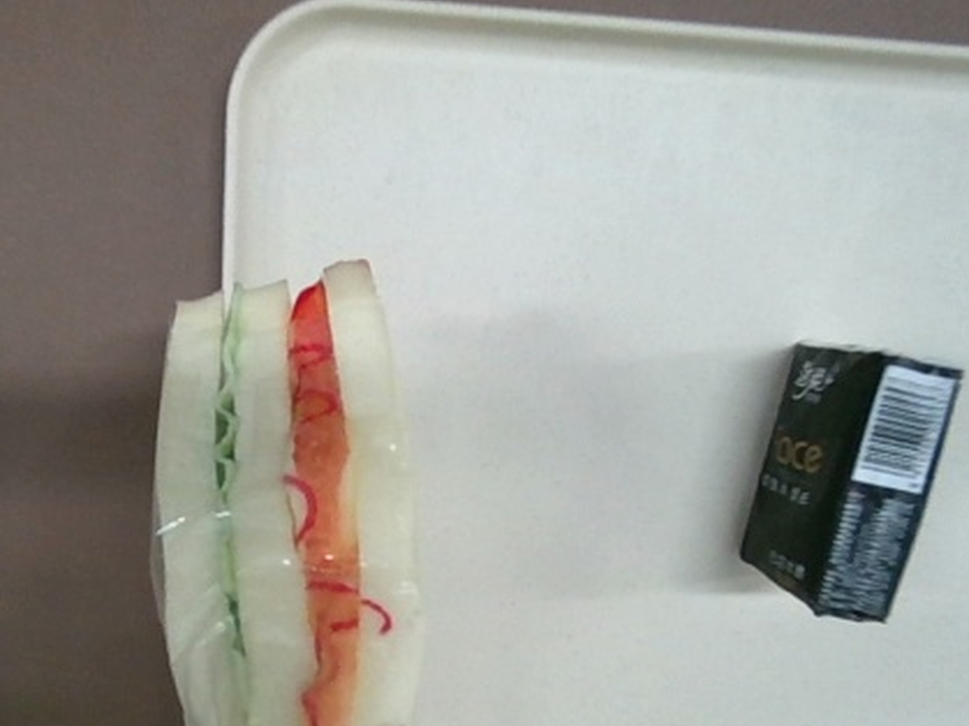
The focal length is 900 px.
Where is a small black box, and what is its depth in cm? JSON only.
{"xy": [861, 415], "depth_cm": 25.1}
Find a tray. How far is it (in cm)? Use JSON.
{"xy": [604, 213], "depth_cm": 28.0}
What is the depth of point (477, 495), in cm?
29.4
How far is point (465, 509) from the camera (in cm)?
29.5
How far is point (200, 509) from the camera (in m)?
0.153
